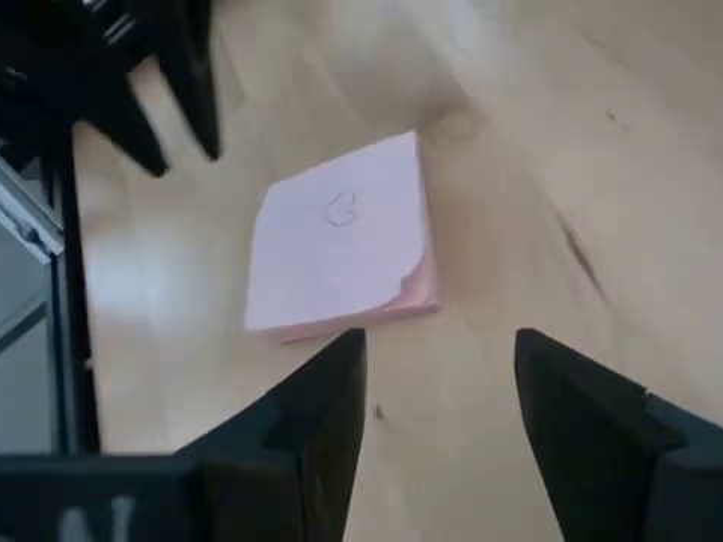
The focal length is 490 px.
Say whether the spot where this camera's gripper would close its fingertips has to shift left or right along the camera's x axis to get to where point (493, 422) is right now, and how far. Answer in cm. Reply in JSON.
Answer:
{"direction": "right", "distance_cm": 2.4}

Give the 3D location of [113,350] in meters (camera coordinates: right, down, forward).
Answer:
(-0.131, 0.042, 0.270)

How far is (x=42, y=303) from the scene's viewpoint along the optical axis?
1.012ft

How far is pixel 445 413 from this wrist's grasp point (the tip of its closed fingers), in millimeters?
68

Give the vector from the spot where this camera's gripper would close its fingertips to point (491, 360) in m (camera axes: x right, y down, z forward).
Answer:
(0.026, 0.012, 0.057)

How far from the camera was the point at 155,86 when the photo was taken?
33.6cm

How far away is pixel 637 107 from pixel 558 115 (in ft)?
0.09

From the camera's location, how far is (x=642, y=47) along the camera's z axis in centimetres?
17.4

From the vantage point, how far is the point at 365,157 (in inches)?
8.38

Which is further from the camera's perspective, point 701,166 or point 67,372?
point 67,372

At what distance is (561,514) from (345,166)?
0.544 ft

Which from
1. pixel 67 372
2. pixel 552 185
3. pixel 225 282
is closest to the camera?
pixel 552 185

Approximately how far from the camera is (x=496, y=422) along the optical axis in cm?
15.8

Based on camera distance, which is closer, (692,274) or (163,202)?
(692,274)

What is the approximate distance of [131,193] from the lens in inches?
12.19

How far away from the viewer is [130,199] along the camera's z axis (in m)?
0.31

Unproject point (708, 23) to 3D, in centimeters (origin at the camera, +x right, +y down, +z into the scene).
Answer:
(12.4, -8.9, 16.4)

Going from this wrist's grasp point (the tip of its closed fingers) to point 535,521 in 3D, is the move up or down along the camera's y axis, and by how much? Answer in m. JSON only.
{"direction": "down", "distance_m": 0.057}

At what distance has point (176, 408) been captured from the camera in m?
0.23

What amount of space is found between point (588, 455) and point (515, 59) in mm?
177

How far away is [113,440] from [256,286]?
0.11 meters

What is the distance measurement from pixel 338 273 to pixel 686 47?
0.15 meters

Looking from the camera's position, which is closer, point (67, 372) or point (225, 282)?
point (225, 282)

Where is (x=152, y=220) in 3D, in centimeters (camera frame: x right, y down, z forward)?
(-11.8, -2.9, 28.9)

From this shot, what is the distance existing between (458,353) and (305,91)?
0.540 ft

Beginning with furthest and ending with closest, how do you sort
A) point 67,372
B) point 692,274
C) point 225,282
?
point 67,372 > point 225,282 > point 692,274

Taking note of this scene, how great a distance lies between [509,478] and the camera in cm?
15.0
